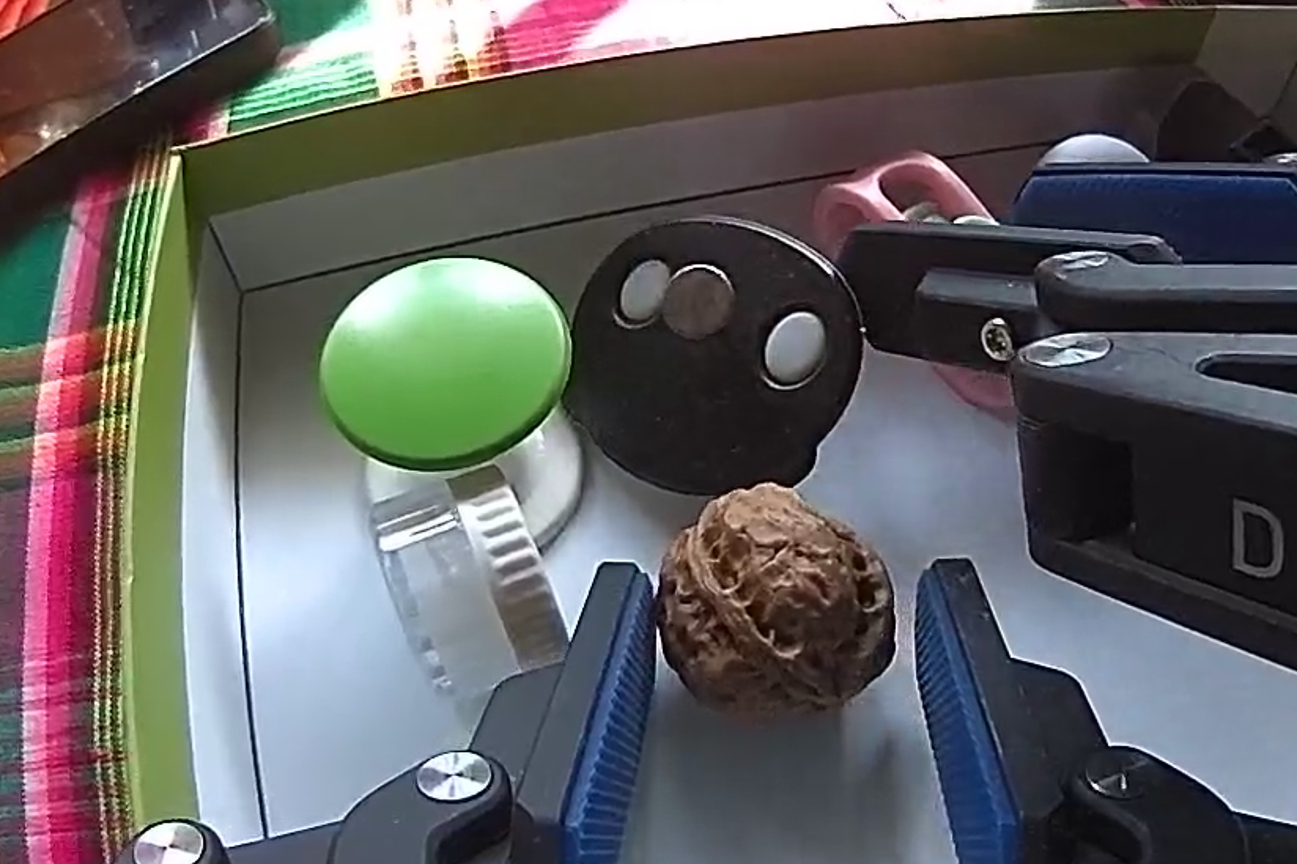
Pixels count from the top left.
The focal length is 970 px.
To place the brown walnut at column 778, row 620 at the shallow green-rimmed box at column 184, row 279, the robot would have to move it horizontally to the left in the image.
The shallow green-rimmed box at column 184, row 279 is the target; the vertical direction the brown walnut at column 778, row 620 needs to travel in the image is up.
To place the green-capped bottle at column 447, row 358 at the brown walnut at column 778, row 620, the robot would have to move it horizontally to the right in the image.
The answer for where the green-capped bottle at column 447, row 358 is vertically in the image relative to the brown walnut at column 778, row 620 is up.
